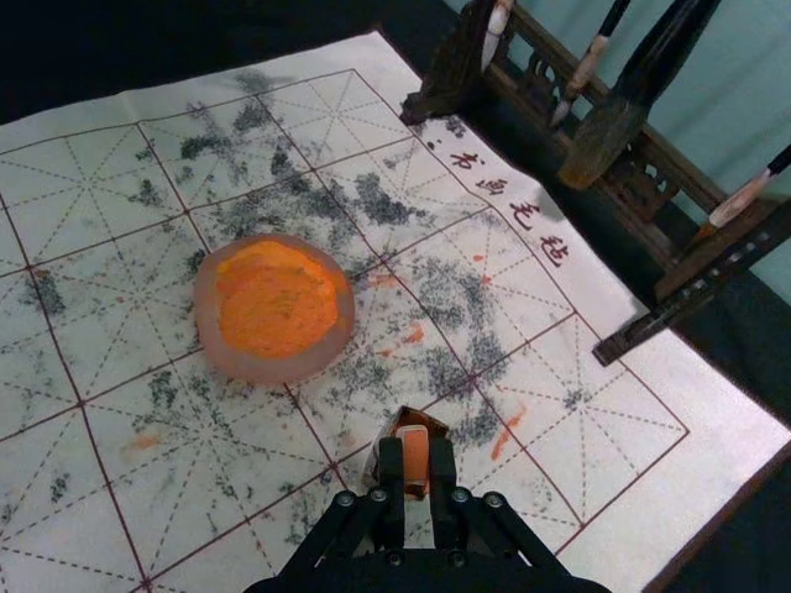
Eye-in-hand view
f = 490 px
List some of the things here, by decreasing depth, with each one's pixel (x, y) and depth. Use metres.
- calligraphy brush: [492, 45], 0.356 m
- dark wooden brush rack: [650, 172], 0.305 m
- calligraphy brush: [586, 69], 0.295 m
- round dish with orange paint: [272, 309], 0.290 m
- calligraphy brush: [619, 117], 0.271 m
- white calligraphy felt mat: [127, 463], 0.245 m
- calligraphy brush: [740, 199], 0.245 m

